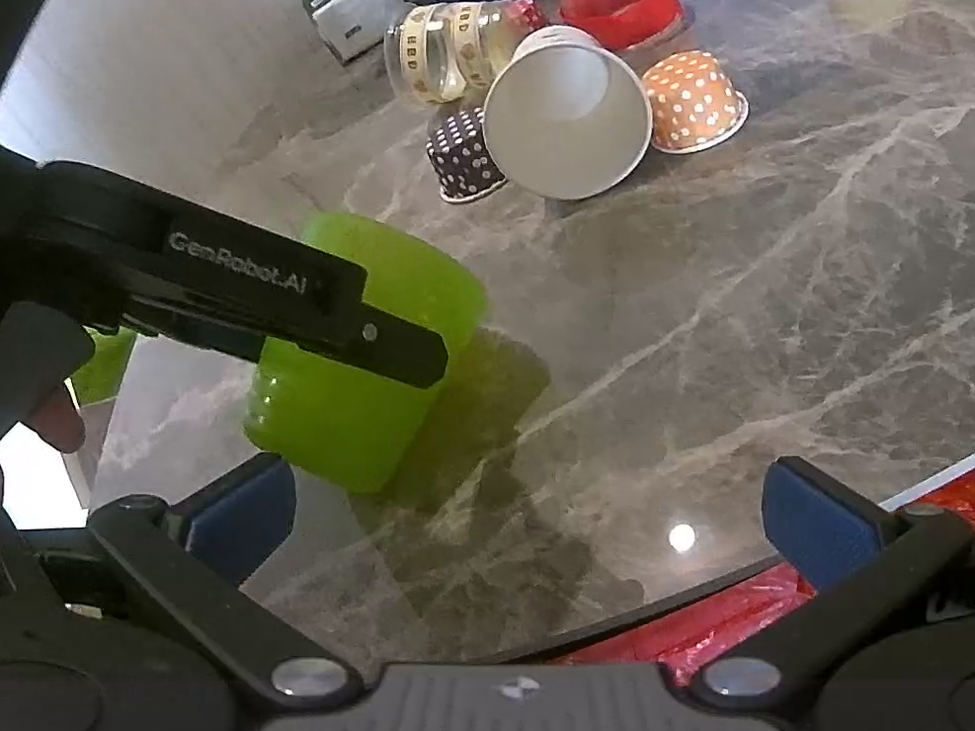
1. Is it false that the orange dotted cup at (694, 99) sits left of the photo's centre?
Yes
2. If the two objects switched spots, which would shift right in the camera's view, the green cup at (343, 424) or the orange dotted cup at (694, 99)?
The green cup
3. In a coordinate system for this image where y increases upward, would the green cup at (343, 424) get a lower y value than the white paper cup at (568, 117)?
Yes
